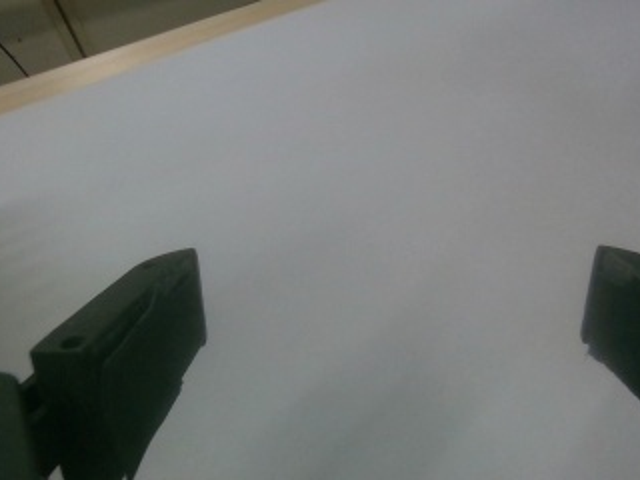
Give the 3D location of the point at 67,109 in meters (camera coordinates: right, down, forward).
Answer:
(-0.185, -0.096, 0.328)

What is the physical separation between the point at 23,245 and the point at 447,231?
0.22m

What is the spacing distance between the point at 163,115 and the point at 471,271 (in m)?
0.24

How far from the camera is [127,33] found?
136.3 cm

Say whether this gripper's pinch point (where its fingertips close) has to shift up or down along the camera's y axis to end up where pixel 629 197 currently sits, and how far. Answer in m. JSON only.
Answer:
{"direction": "up", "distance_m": 0.030}

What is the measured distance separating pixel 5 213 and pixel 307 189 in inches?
6.77

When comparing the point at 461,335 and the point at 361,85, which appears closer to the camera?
the point at 461,335

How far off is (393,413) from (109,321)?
12.3 cm

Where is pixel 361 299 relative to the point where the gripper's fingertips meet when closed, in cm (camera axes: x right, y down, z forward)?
(0.1, 2.1, 8.6)

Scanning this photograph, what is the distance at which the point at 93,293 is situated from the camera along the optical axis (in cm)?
21.2

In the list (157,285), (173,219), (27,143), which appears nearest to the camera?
(157,285)

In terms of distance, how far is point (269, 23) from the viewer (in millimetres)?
411

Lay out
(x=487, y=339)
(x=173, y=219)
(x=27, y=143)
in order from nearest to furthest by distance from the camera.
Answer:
1. (x=487, y=339)
2. (x=173, y=219)
3. (x=27, y=143)

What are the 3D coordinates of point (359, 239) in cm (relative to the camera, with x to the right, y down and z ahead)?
(2.0, -0.1, 22.2)

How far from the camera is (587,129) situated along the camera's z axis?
0.27 meters

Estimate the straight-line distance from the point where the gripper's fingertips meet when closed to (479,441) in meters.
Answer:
0.09

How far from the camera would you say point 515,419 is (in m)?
0.16

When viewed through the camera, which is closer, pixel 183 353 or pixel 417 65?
pixel 183 353

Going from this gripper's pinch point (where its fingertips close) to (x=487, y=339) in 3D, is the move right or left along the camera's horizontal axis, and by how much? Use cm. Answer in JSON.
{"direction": "right", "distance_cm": 5.3}

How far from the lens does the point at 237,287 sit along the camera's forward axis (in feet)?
0.68

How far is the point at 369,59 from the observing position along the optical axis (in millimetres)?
352

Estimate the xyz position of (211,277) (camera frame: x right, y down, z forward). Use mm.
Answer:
(-52, 18, 213)

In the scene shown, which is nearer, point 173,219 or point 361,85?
point 173,219

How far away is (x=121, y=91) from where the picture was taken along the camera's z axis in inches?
13.42

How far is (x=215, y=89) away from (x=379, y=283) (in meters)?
0.22

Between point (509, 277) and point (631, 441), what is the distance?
0.258 ft

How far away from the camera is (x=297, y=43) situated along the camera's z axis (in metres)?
0.38
